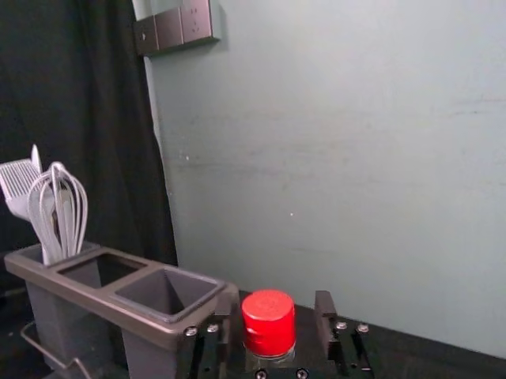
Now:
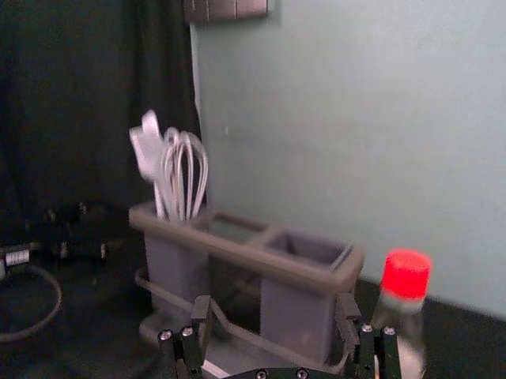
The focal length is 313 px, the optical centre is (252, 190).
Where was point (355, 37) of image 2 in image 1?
[300, 55]
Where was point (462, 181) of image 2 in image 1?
[423, 195]
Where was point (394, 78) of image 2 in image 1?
[342, 93]
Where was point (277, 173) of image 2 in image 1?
[239, 198]
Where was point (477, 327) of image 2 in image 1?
[427, 362]
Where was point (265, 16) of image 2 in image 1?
[213, 40]
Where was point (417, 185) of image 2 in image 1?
[378, 201]
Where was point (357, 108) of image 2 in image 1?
[310, 126]
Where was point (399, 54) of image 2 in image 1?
[344, 68]
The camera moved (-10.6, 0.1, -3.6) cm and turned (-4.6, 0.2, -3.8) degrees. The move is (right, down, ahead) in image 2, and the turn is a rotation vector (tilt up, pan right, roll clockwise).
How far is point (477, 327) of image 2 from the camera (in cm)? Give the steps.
Match in image 1: (427, 362)
Lens distortion: small
With the camera's turn undone = (427, 362) rotated by (4.6, -0.2, 3.8) degrees = (408, 341)
Shift in x = 408 − 477 = -69 px
Pixels from centre = 408 − 252 = 156 px
Depth = (focal length × move right − pixels from centre × move ahead) / shift = (313 × (-10.6) − 156 × (-3.6)) / (-69) = (-3317.8 − (-561.6)) / (-69) = -2756.2 / (-69) = 39.9 cm
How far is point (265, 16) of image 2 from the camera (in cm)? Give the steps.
Match in image 1: (213, 40)
Lens distortion: small
With the camera's turn undone = (213, 40) rotated by (4.6, -0.2, 3.8) degrees = (221, 5)
Shift in x = 221 − 265 = -44 px
Pixels from centre = 221 − 252 = -31 px
Depth = (focal length × move right − pixels from centre × move ahead) / shift = (313 × (-10.6) − (-31) × (-3.6)) / (-44) = (-3317.8 − 111.6) / (-44) = -3429.4 / (-44) = 77.9 cm
